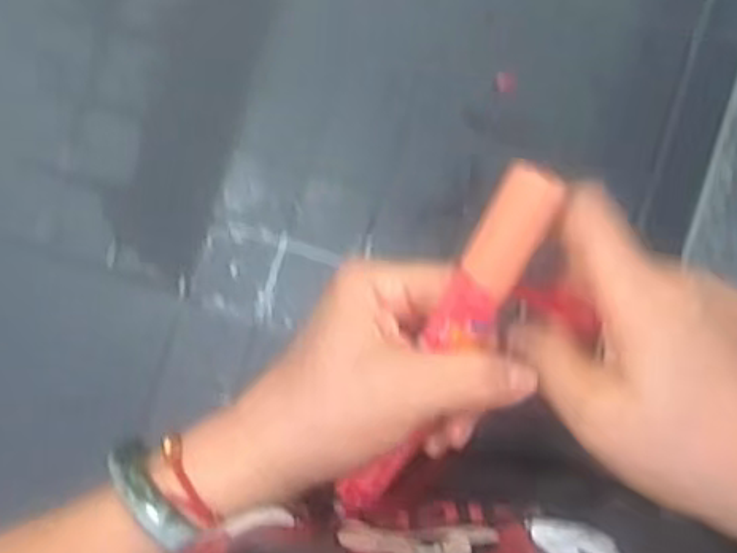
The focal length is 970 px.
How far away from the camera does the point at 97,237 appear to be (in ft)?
4.608

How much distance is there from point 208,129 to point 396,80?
0.280 m

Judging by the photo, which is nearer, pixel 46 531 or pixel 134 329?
pixel 46 531

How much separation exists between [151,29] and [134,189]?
0.781 ft

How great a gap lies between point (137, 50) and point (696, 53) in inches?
31.16

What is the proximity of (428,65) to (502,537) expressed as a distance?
1.120m

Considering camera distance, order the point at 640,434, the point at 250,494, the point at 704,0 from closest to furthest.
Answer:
the point at 640,434
the point at 250,494
the point at 704,0

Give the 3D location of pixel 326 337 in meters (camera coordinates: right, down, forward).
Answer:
(-0.016, 0.023, 0.365)

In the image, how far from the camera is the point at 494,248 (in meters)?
0.354

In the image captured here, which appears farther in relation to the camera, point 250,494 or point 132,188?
point 132,188

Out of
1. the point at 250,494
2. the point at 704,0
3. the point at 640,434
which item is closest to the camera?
the point at 640,434

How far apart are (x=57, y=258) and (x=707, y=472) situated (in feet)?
4.018

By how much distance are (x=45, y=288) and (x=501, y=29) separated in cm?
76.7

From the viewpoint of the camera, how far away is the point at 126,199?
55.01 inches

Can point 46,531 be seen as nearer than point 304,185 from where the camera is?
Yes

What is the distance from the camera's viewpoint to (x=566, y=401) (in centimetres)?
35.1

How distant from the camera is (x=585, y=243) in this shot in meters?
0.357

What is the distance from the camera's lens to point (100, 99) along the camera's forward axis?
141.3 centimetres

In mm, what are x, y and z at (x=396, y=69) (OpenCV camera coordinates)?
(40, -300, 1394)

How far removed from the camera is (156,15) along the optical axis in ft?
4.575

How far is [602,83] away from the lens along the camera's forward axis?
1368mm

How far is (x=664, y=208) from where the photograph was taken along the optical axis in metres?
1.333

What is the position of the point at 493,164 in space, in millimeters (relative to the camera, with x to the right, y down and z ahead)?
(178, -161, 1392)
